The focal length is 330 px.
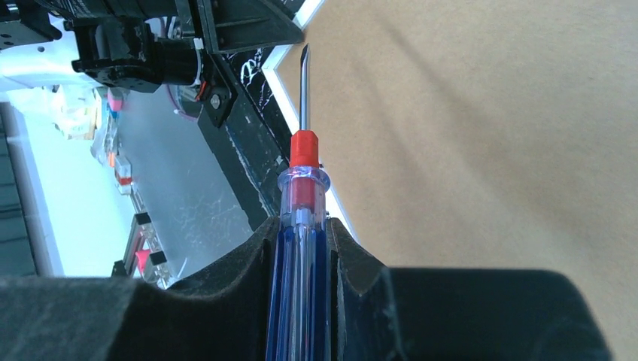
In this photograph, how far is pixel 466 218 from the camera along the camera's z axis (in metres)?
0.23

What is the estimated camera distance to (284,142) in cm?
37.4

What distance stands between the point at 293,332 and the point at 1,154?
8.958ft

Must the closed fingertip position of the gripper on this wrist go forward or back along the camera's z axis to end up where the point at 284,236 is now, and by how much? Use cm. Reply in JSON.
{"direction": "back", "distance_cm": 2.6}

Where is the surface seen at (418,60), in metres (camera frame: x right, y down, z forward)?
(0.072, -0.089, 0.235)

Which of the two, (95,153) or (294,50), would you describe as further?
(95,153)

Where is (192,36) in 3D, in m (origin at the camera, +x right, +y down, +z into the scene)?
(-0.107, -0.125, 0.274)

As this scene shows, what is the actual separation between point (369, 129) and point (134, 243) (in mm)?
783

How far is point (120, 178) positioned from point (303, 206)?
856 mm

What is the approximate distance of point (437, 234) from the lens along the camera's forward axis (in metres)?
0.25

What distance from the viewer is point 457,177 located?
22.8 centimetres

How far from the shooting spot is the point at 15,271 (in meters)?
1.72

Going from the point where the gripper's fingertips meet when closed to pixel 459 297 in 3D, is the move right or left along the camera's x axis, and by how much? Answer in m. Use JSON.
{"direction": "right", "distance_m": 0.022}

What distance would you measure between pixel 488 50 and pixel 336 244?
0.17m

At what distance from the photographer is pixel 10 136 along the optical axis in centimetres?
207.2

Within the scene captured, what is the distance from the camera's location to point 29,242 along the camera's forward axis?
5.950 feet

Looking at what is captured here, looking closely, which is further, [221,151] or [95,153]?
[95,153]

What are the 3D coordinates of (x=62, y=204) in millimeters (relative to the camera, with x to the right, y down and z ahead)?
(-1576, 129, 1979)

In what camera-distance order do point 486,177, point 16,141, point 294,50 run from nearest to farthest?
point 486,177 < point 294,50 < point 16,141

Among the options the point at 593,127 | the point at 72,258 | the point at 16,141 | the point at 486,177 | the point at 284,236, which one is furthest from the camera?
the point at 16,141

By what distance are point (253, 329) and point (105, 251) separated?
7.479 feet

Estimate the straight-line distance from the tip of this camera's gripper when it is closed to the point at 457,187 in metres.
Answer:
0.13

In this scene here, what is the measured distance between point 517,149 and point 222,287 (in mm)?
198

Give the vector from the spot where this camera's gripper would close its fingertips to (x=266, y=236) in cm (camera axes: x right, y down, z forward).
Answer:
(-1.0, 0.1, -3.6)

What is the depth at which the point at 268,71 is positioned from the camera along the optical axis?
35.2 cm

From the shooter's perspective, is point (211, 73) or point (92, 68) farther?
point (211, 73)
